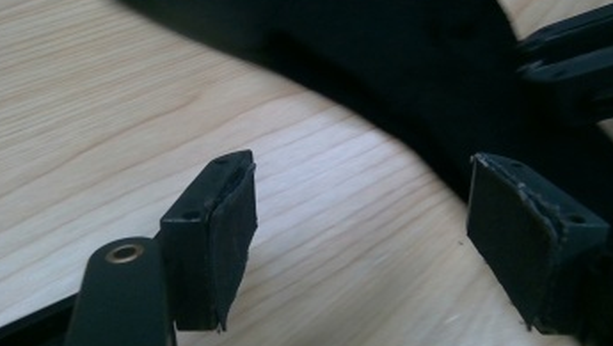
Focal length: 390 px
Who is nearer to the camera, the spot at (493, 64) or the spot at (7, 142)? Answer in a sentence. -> Between the spot at (493, 64) and the spot at (7, 142), the one more in the foreground is the spot at (7, 142).
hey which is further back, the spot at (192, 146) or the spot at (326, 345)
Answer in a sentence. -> As for the spot at (192, 146) and the spot at (326, 345), the farther away is the spot at (192, 146).
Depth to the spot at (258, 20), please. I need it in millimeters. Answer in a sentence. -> Looking through the camera, the spot at (258, 20) is about 161 mm away.
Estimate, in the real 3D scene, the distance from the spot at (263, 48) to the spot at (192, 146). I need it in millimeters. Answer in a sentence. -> Measured point to point, the spot at (263, 48) and the spot at (192, 146) are 54 mm apart.
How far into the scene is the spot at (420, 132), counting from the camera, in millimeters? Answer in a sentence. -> Seen from the camera, the spot at (420, 132) lies at a depth of 145 mm.
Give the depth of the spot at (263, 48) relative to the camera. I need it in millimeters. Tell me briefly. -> The spot at (263, 48) is at a depth of 160 mm.
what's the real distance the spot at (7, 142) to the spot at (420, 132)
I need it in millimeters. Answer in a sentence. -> The actual distance between the spot at (7, 142) and the spot at (420, 132) is close to 141 mm.
